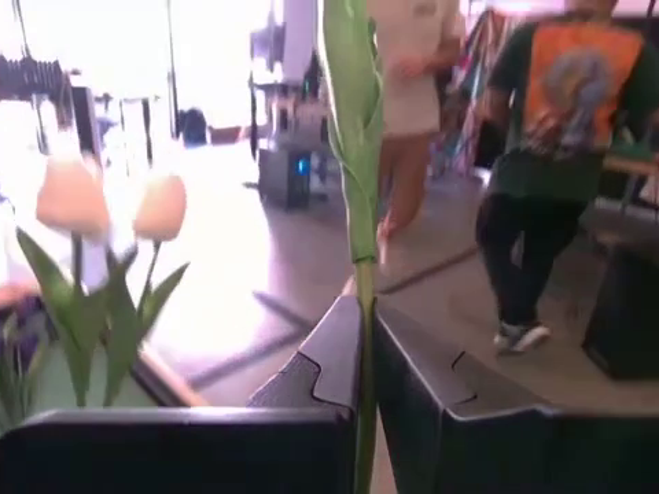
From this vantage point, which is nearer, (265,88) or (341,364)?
(341,364)

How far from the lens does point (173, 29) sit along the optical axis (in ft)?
13.716

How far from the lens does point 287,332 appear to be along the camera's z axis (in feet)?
6.999

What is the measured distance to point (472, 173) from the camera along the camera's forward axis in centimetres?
490.6

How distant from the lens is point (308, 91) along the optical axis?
150.26 inches

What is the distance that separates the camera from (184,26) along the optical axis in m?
4.209

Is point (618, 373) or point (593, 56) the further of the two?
point (618, 373)

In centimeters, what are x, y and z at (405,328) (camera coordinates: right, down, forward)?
(1.4, 1.5, 8.4)

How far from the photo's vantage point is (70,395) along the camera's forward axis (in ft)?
1.730

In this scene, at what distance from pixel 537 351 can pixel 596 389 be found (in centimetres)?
28.9

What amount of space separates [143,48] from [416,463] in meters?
4.814

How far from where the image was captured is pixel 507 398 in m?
0.060

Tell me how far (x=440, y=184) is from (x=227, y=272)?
109.99 inches

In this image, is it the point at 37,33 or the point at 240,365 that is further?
the point at 37,33

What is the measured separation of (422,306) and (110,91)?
350.9cm

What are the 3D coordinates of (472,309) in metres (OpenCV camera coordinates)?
(0.778, 0.337, 2.413)

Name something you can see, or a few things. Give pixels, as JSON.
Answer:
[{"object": "leaf", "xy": [350, 83]}]

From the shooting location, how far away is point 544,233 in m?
1.726
